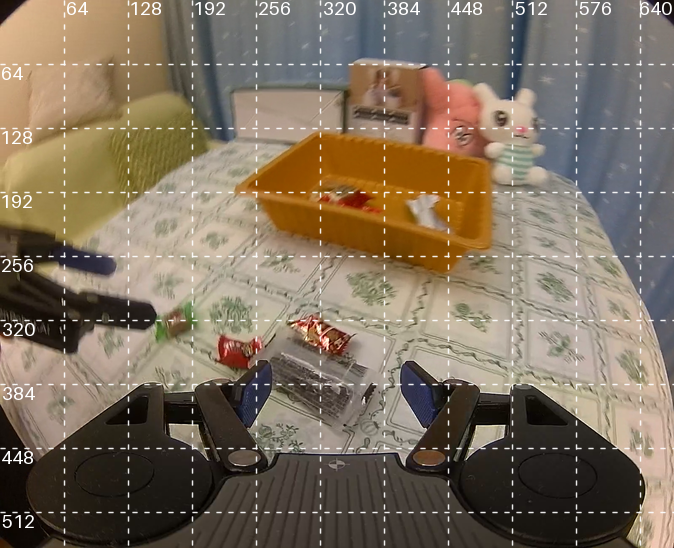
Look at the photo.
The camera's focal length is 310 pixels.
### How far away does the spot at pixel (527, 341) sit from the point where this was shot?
24.6 cm

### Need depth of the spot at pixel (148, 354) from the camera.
24.2 cm

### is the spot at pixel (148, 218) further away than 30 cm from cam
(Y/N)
Y

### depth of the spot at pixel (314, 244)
35.1 cm

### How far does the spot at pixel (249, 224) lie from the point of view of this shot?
38.6 cm

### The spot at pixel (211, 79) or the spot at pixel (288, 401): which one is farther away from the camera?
The spot at pixel (211, 79)

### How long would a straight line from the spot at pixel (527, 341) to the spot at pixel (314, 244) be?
24.4 cm

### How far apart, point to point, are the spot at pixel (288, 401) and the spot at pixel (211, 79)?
148.1 cm

